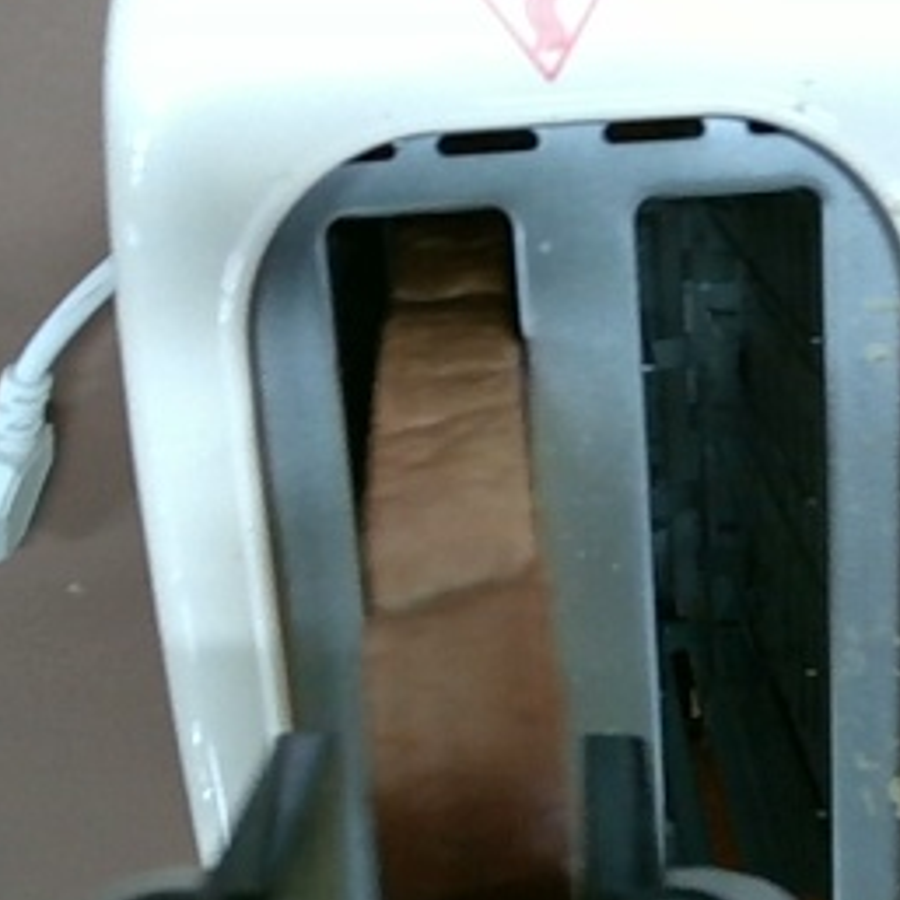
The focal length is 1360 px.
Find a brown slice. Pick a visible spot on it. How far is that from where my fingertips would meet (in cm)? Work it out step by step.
Where the fingertips would meet: pixel (455, 811), depth ≈ 16.4 cm
Brown slice: pixel (464, 667), depth ≈ 13.4 cm
Forward = object depth - fingertip depth = 13.4 - 16.4 = -3.0 cm
Right of the fingertips ≈ 0.3 cm
Down from the fingertips ≈ -2.6 cm
Straight-line distance = √(forward² + right² + down²) = √((-3.0)² + 0.3² + (-2.6)²) = 4.0 cm
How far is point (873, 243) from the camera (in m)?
0.180
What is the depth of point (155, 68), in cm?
17.1
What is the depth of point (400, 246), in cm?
20.1
